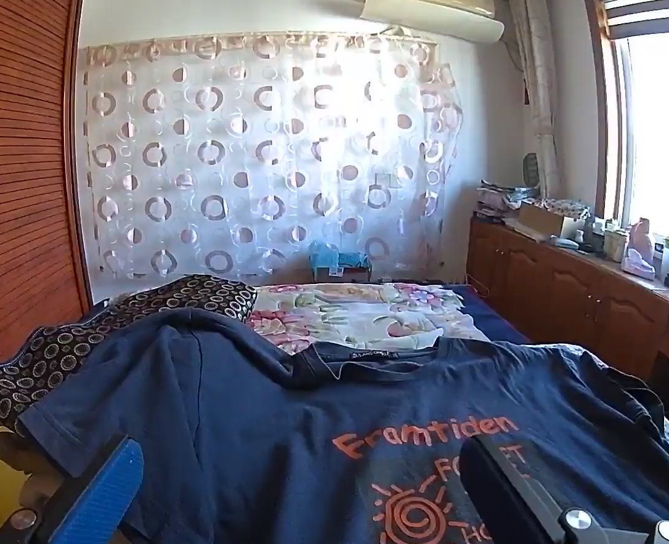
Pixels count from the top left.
**Question:** Am I right that the point at (493, 261) is closer to the camera than the point at (485, 328), or not? Yes or no?
**Answer:** no

**Question:** Am I right that the point at (132, 95) is closer to the camera than the point at (431, 142), or not? Yes or no?
**Answer:** yes

**Question:** Camera distance of the point at (542, 138)?
**Answer:** 2.01 meters

**Question:** What's the z-distance of the point at (308, 13) from the camera?
**Answer:** 1.88 meters

**Question:** Estimate how far from the lens the point at (103, 241) is.
**Answer:** 1.94 meters

